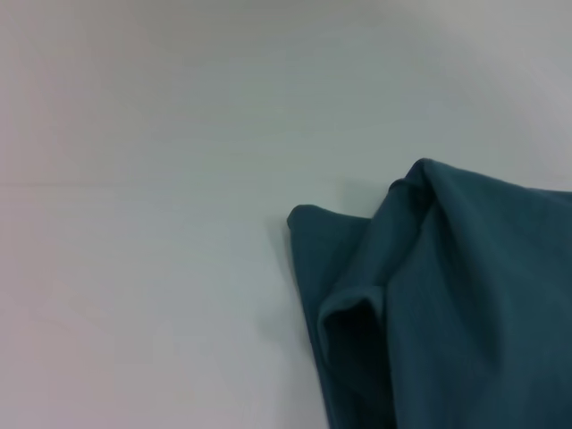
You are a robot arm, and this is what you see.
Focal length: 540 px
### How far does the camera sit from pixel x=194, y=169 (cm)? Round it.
Maybe 36 centimeters.

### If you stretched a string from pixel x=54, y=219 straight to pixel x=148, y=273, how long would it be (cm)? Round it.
Best guess: 7 centimeters.

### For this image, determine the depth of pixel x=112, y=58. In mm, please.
467 millimeters.

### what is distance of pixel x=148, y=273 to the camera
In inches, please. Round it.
I'd estimate 11 inches.

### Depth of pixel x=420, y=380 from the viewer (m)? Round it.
About 0.26 meters.

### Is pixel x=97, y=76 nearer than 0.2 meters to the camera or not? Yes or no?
no

